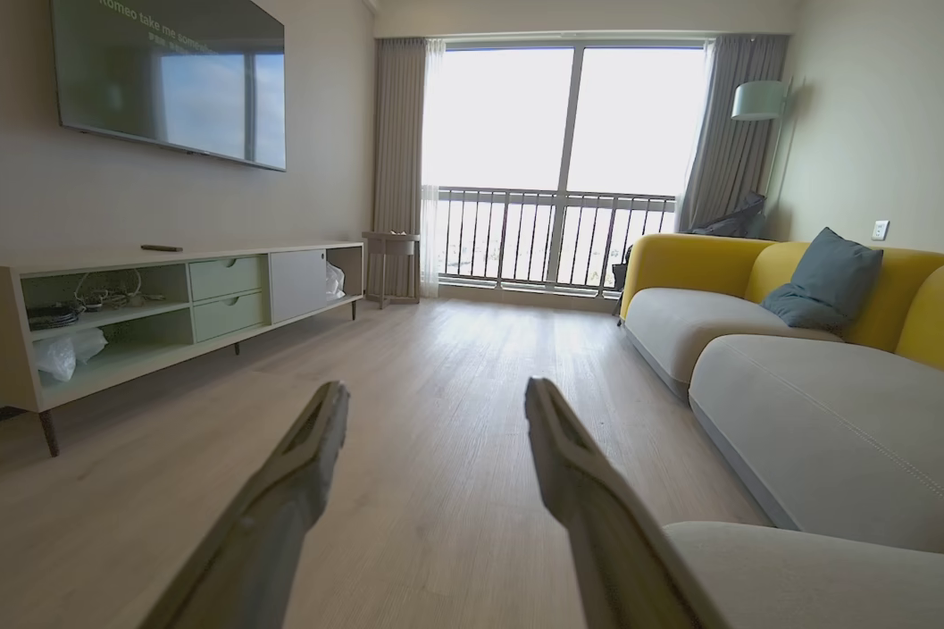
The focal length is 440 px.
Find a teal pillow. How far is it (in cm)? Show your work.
Position in the image: (815, 302)
Edges: (795, 327), (861, 245)
Span in pixels = sqrt((861 - 795)^2 + (327 - 245)^2) = 105 px
Actual span ≈ 33.5 cm
Depth = focal length * actual span / span in pixels = 440 * 33.5 / 105 = 140.4 cm
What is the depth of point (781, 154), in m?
2.70
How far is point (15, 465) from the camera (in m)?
1.11
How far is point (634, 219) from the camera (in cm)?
339.5
